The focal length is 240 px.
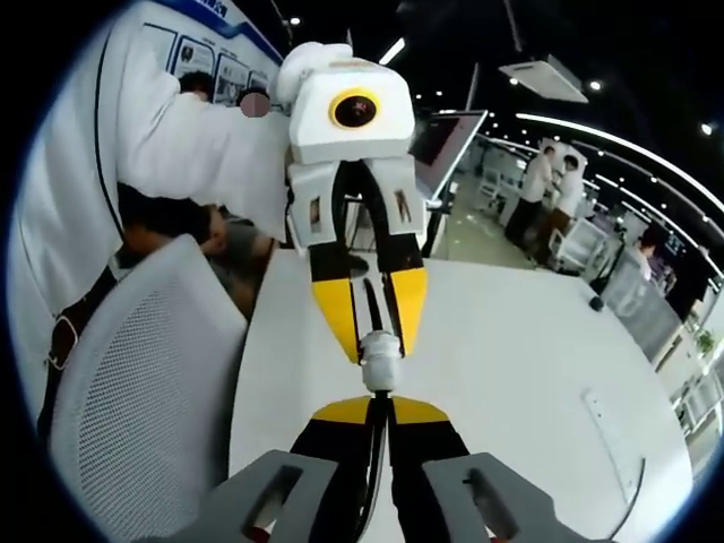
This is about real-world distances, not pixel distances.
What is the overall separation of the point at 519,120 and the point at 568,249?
11.899 feet

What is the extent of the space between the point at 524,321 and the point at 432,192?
1.155 ft

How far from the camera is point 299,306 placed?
0.38 metres

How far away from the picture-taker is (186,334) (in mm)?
216

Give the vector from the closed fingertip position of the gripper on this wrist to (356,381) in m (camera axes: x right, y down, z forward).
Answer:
(-0.022, 0.067, 0.166)

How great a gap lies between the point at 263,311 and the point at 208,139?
0.27 meters

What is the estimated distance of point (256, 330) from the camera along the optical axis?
323mm

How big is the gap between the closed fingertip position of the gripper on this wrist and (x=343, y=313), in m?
0.05

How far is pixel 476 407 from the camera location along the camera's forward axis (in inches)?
10.91

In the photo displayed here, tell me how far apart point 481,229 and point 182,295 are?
359.7cm

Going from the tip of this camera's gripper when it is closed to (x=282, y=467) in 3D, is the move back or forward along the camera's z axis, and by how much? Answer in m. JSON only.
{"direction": "back", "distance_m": 0.077}

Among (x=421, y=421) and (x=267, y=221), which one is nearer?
(x=421, y=421)

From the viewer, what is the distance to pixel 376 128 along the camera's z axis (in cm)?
12.4

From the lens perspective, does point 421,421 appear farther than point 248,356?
No

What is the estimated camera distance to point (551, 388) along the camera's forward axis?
0.31 meters

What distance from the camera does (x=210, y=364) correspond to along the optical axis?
24.1 centimetres

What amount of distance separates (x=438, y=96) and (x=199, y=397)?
5588mm

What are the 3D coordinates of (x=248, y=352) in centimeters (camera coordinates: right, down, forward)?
(-16.9, 9.7, 29.0)

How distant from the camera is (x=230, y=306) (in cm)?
30.1

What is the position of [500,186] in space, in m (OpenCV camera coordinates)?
(2.190, -1.620, 3.417)

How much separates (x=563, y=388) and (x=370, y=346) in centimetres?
43.5

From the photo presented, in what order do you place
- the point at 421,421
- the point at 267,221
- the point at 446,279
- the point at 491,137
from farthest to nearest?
the point at 491,137 → the point at 446,279 → the point at 267,221 → the point at 421,421

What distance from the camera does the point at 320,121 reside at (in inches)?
4.50

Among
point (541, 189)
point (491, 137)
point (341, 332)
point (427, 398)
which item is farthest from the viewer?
point (491, 137)

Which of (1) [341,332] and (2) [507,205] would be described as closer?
(1) [341,332]

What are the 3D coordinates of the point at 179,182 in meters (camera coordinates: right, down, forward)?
(-0.216, -0.112, 0.189)

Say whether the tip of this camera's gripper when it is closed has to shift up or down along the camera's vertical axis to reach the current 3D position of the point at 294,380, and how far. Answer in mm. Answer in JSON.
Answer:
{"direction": "down", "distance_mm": 63}
